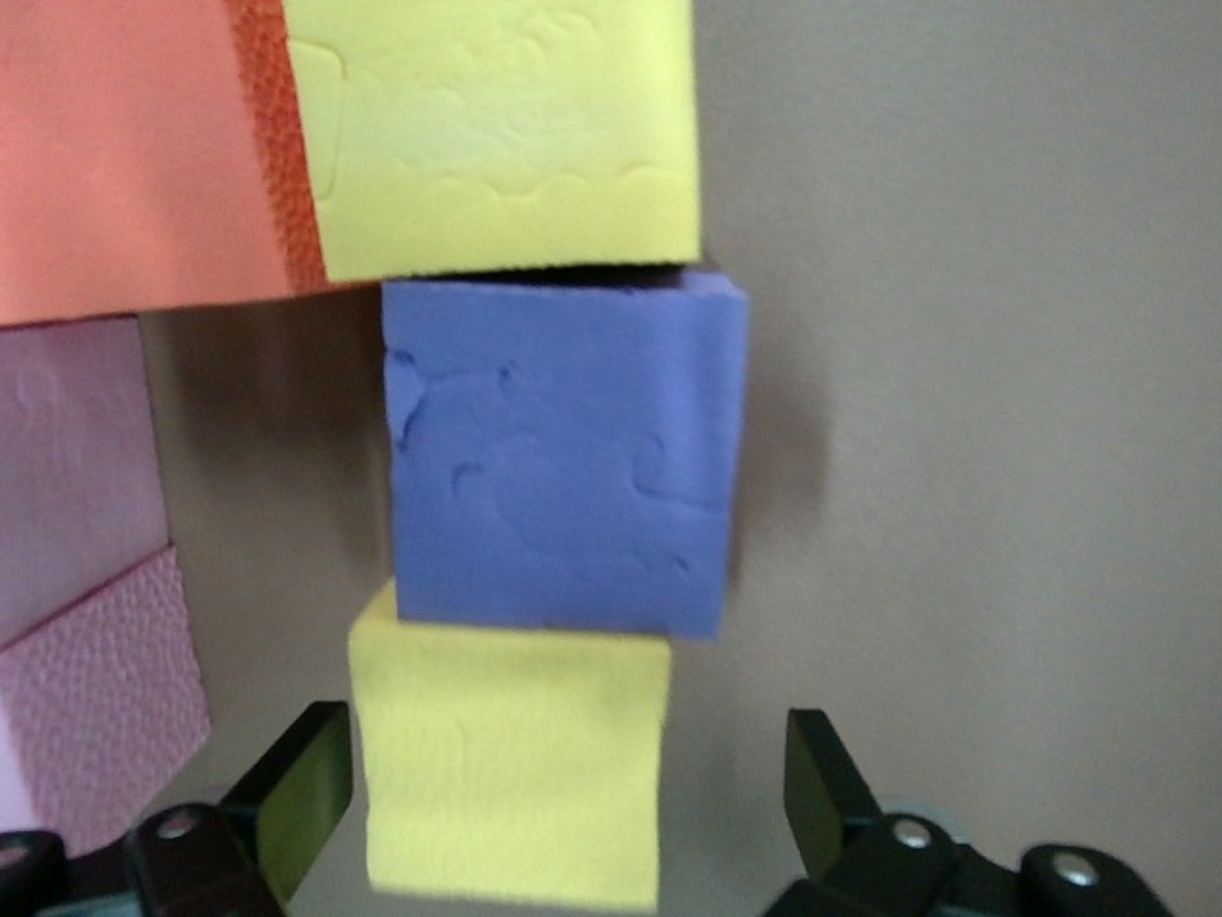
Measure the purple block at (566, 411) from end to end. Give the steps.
Physical size ~ 6.1 cm
Endpoints: (566, 274), (566, 627)
Apparent size = 627 - 274 = 353 px
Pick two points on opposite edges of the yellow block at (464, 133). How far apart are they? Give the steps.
Physical size ~ 5.8 cm
Endpoints: (306, 141), (694, 122)
Apparent size = sqrt((694 - 306)**2 + (141 - 122)**2) = 388 px
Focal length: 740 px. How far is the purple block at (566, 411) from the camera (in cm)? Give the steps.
Distance = focal length * physical size / apparent size = 740 * 6.1 / 353 = 12.8 cm
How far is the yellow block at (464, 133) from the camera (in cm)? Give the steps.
Distance = focal length * physical size / apparent size = 740 * 5.8 / 388 = 11.1 cm
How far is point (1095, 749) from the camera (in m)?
0.20
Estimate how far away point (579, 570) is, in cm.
12.9
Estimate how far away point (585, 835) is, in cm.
14.1
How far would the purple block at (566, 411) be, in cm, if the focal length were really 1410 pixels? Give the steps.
Distance = focal length * physical size / apparent size = 1410 * 6.1 / 353 = 24.4 cm
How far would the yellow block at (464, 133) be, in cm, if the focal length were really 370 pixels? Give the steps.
Distance = focal length * physical size / apparent size = 370 * 5.8 / 388 = 5.5 cm
